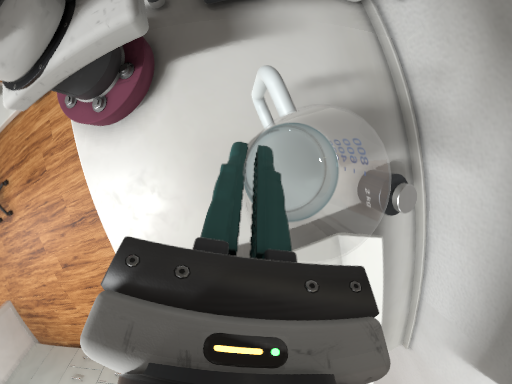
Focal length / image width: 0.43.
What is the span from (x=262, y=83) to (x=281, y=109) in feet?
0.106

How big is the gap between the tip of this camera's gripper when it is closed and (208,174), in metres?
0.174

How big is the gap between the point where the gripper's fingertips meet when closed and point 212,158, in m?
0.170

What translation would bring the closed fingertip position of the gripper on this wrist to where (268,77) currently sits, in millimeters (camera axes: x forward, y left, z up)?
(-39, -11, 43)

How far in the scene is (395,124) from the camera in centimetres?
34.6

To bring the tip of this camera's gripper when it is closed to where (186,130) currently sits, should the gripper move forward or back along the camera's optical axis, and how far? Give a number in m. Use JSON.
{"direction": "forward", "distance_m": 0.145}

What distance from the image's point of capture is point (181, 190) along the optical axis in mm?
326

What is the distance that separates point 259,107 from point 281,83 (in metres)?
0.078

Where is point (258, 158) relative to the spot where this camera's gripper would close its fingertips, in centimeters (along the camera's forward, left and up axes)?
(-2.3, -0.5, -0.7)

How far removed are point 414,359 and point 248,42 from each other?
3.074 feet

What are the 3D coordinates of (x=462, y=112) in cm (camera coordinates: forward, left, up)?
(21.3, -30.9, 11.9)

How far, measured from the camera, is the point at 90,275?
1.237m

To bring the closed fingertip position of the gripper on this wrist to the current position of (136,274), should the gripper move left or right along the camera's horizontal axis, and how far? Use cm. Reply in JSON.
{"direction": "left", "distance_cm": 2.9}

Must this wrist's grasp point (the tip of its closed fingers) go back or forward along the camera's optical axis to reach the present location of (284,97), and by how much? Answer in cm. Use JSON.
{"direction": "back", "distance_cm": 3.7}

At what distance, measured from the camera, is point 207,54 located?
0.291 m

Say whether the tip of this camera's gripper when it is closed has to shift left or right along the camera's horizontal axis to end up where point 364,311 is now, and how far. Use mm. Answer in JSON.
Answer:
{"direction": "right", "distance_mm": 35}

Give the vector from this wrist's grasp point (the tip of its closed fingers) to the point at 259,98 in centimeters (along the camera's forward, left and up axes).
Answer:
(2.6, -0.7, 5.7)

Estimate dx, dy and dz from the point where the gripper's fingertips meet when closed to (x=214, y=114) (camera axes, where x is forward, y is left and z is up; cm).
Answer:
(14.5, 5.8, 8.6)

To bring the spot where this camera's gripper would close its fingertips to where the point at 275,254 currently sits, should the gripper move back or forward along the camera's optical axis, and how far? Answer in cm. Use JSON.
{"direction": "back", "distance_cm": 8.8}

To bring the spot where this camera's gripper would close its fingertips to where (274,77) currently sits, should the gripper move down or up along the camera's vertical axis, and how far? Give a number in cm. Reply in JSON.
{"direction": "up", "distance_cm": 4.3}
